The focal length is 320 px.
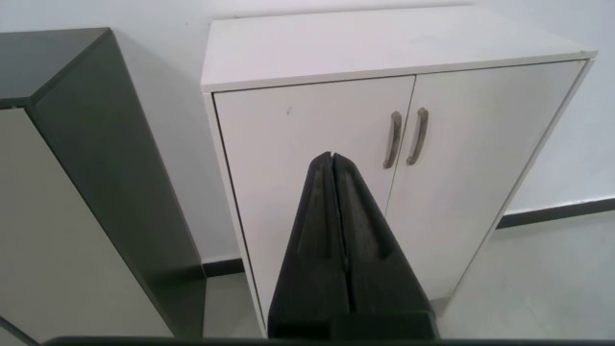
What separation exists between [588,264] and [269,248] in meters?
1.131

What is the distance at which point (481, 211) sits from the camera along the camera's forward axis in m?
0.594

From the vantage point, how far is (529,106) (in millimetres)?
444

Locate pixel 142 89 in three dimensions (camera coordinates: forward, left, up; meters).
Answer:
(0.614, 0.314, 0.169)

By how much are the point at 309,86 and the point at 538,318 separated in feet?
3.351

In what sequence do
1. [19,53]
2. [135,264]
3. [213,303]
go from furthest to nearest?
[213,303], [135,264], [19,53]

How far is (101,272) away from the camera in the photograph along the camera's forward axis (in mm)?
513

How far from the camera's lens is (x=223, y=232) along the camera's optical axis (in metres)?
0.913

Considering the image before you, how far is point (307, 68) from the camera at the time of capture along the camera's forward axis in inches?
14.35

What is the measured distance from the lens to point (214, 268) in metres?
0.996

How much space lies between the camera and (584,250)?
1074mm

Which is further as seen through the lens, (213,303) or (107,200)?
(213,303)

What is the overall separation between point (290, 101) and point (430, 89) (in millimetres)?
177

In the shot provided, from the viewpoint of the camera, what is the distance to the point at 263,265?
576 millimetres

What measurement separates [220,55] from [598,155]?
1220mm

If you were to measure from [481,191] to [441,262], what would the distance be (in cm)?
21.7

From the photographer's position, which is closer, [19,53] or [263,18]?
[19,53]

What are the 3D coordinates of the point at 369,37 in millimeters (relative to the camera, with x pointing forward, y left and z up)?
(456, -93, 200)

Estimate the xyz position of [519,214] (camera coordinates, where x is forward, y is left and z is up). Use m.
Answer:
(1.128, -0.770, -0.136)

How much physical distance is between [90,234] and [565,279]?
1289mm

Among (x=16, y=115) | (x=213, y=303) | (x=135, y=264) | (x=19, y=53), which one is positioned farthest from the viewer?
(x=213, y=303)

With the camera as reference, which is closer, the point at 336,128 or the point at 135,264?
the point at 336,128

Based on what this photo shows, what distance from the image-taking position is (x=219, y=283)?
1005mm
